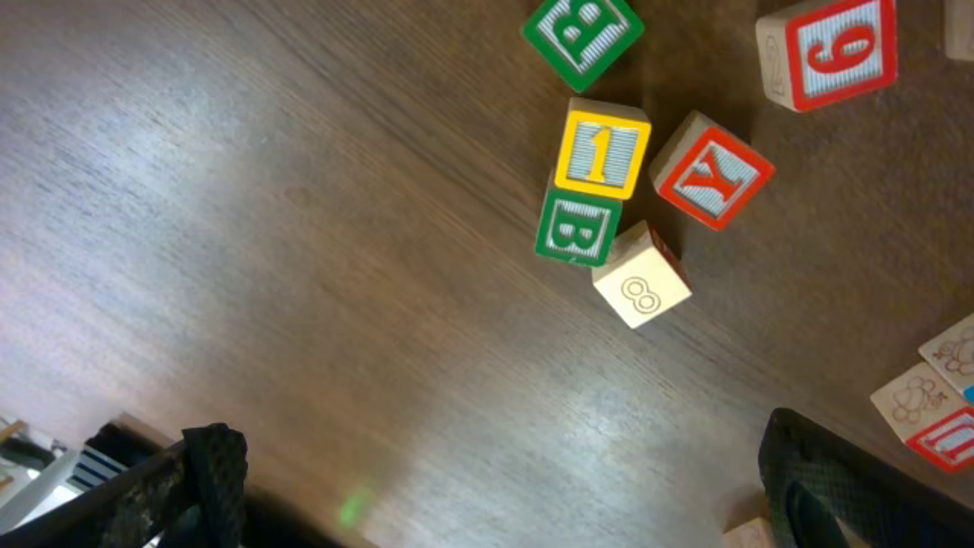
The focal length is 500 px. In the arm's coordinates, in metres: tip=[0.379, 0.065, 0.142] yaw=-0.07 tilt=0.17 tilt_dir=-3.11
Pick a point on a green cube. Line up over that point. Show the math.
Green cube: pixel (580, 215)
Where the gripper would land: (535, 222)
Offset right in the picture: about 0.019 m
Offset up in the picture: about 0.005 m
Picture right, in the arm's axes = (cos(yaw), sin(yaw)) = (cos(-0.07), sin(-0.07)) = (0.998, -0.070)
Picture up, in the arm's axes = (-sin(yaw), cos(yaw)) = (0.070, 0.998)
Move = offset right * picture right + offset up * picture up = 0.019 * (0.998, -0.070) + 0.005 * (0.070, 0.998) = (0.019, 0.004) m
New position = tip + move = (0.379, 0.065) + (0.019, 0.004) = (0.398, 0.069) m
Length of the move = sqrt(0.019^2 + 0.004^2) = 0.019 m
Lined up already (within 0.02 m)? 0.019 < 0.02, so yes
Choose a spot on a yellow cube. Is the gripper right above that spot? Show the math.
Yellow cube: pixel (606, 128)
Where the gripper would land: (535, 222)
Offset right in the picture: about 0.024 m
Offset up in the picture: about 0.039 m
Picture right, in the arm's axes = (cos(yaw), sin(yaw)) = (cos(-0.07), sin(-0.07)) = (0.998, -0.070)
Picture up, in the arm's axes = (-sin(yaw), cos(yaw)) = (0.070, 0.998)
Move = offset right * picture right + offset up * picture up = 0.024 * (0.998, -0.070) + 0.039 * (0.070, 0.998) = (0.027, 0.037) m
New position = tip + move = (0.379, 0.065) + (0.027, 0.037) = (0.406, 0.102) m
Length of the move = sqrt(0.027^2 + 0.037^2) = 0.046 m
Lined up (within 0.02 m)? 0.046 >= 0.02, so no
